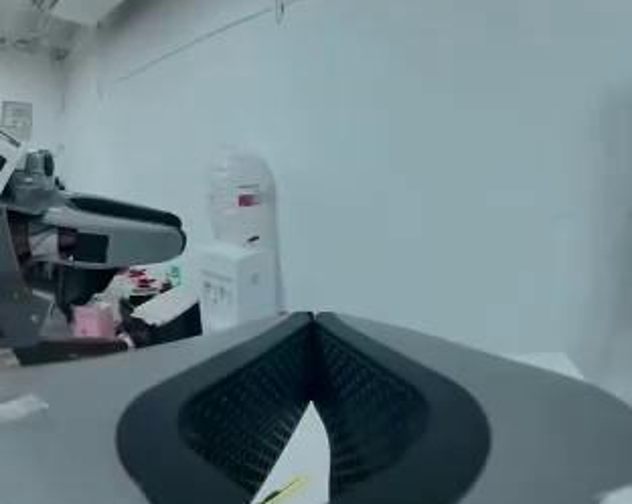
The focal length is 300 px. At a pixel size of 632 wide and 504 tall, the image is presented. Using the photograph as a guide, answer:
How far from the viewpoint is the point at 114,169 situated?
254.3 cm

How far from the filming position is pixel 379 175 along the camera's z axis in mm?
1188

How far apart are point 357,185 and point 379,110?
0.33 meters

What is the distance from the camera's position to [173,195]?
202.4cm

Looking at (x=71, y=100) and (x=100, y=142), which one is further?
(x=71, y=100)

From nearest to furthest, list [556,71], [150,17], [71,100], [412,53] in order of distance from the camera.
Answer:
[556,71] → [412,53] → [150,17] → [71,100]

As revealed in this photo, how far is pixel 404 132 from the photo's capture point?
1.09 meters

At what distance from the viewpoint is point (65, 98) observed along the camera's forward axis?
10.980ft

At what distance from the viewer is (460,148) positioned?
3.249 feet

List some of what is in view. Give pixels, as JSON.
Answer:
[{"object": "knife", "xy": [280, 494]}]

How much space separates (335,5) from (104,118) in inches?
108.18

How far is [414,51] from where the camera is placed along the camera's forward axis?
0.97m

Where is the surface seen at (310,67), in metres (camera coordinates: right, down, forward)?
(-0.026, -0.842, 1.234)

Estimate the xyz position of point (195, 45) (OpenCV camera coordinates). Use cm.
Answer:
(-82.8, -132.8, 164.1)

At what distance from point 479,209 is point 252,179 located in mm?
1003

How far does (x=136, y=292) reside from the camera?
173.0 centimetres

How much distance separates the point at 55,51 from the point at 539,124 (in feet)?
18.91

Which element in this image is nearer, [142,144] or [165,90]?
[165,90]
